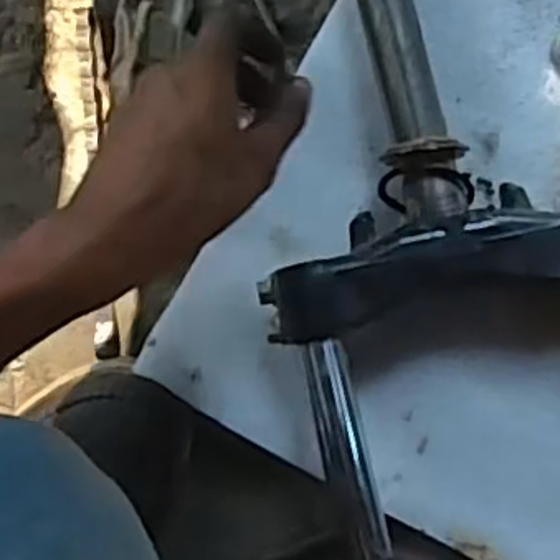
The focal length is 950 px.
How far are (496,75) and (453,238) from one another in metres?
0.117

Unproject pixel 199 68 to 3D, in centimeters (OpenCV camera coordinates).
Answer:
(-3.8, -9.9, 43.3)

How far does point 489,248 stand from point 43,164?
270 mm

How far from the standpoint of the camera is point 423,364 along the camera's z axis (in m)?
0.562

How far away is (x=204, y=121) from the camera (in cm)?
41.0

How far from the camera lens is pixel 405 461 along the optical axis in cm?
55.9

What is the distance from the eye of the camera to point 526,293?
0.563m

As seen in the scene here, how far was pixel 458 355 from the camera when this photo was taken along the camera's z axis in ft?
1.860

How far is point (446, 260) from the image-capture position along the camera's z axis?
518 millimetres

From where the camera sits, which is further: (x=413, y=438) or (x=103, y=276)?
(x=413, y=438)

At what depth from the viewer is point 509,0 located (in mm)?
568

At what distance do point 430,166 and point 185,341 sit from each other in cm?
17.1

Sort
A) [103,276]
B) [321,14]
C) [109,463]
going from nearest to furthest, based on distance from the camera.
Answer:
[103,276]
[109,463]
[321,14]

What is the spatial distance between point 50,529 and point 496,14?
0.472 m

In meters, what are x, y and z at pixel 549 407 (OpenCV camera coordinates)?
(0.153, 0.071, 0.574)

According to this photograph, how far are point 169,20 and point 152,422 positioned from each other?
0.242 meters

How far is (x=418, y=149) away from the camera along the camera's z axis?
0.531 meters

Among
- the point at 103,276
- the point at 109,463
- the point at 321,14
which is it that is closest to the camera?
the point at 103,276

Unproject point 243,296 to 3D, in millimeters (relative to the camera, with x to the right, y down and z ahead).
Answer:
(-22, 9, 560)

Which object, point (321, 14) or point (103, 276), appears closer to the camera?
point (103, 276)

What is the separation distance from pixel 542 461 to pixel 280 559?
0.525 ft

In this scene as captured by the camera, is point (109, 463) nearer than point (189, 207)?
No

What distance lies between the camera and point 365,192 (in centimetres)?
57.0
